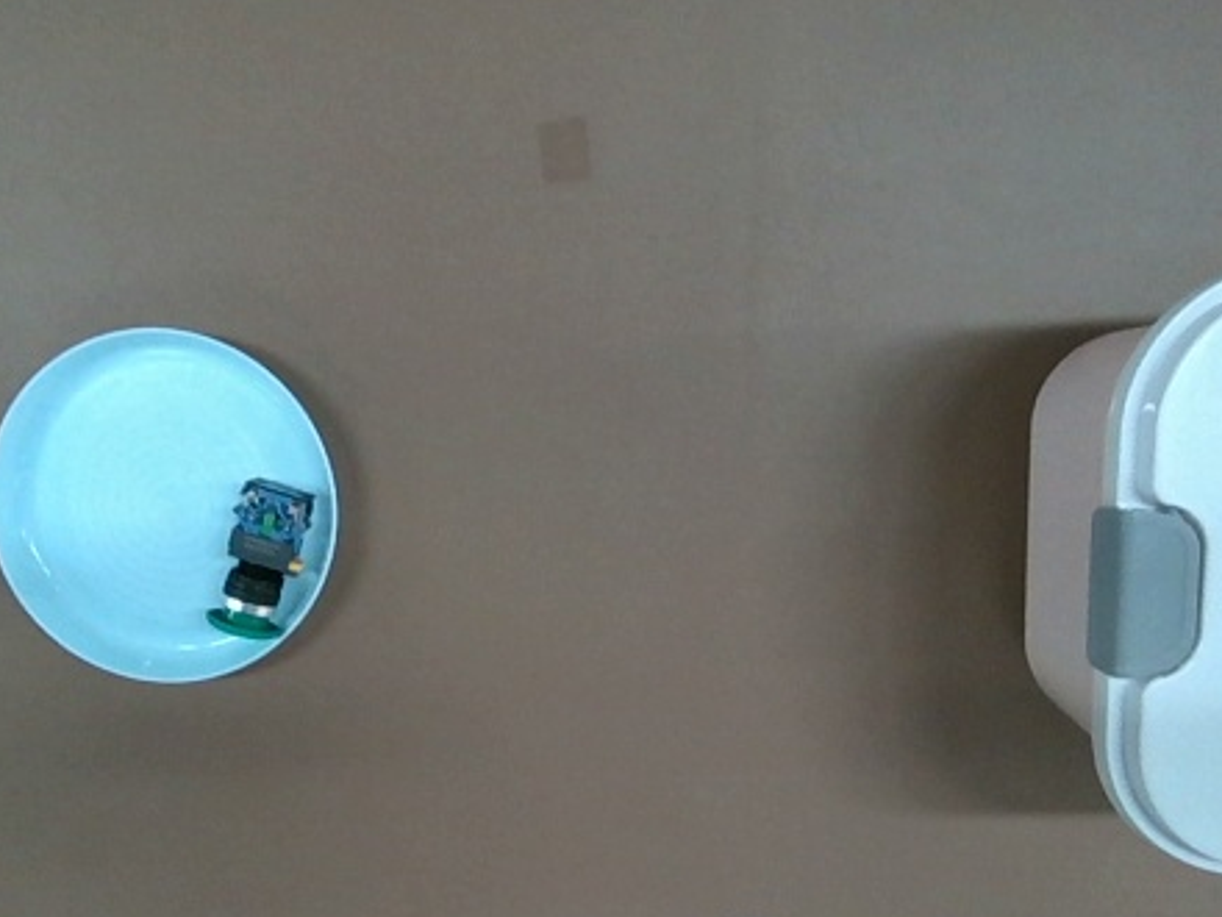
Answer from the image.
1. The grey clip @ (1145, 596) is how far from the camera?
39.7 centimeters
2. What is the longest measurement of the grey clip @ (1145, 596)?
6.6 centimeters
3. Checking: how far is the blue plate @ (95, 482) from my camera right now?
57.1 centimeters
